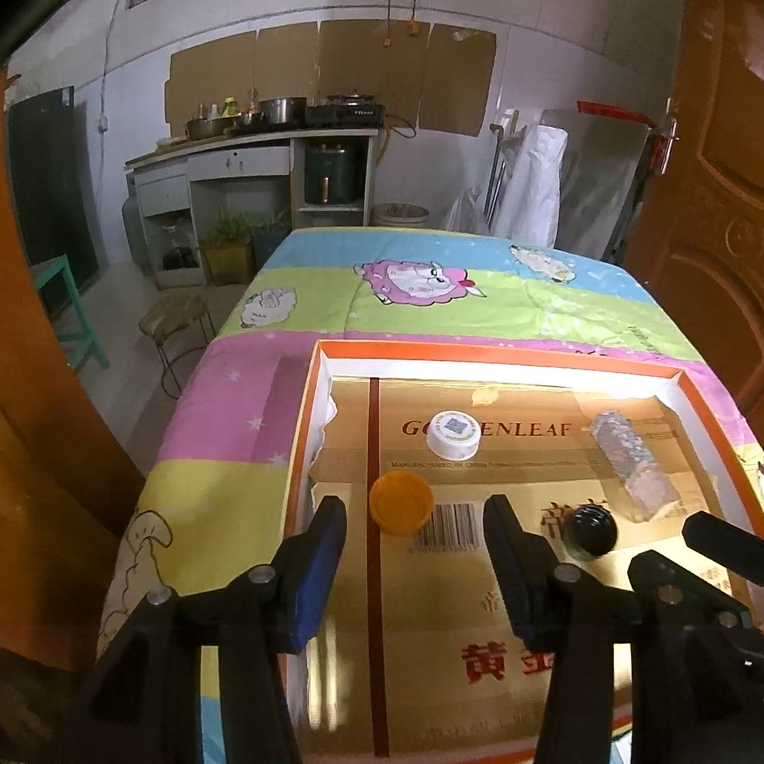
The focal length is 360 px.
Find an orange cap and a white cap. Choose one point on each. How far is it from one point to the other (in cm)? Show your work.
Orange cap: pixel (400, 502), depth ≈ 16.7 cm
White cap: pixel (453, 434), depth ≈ 20.0 cm
Gap across the image ≈ 4.1 cm
Depth gap = 20.0 − 16.7 = 3.3 cm
Total distance = √(gap across the image² + depth gap²) = √(4.1² + 3.3²) = 5.3 cm
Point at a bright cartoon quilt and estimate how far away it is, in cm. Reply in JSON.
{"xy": [421, 282], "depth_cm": 35.8}
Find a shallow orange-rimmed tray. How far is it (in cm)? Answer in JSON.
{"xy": [479, 354], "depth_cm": 23.5}
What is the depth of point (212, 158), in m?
1.05
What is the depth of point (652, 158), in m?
0.68
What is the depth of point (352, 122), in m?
1.06
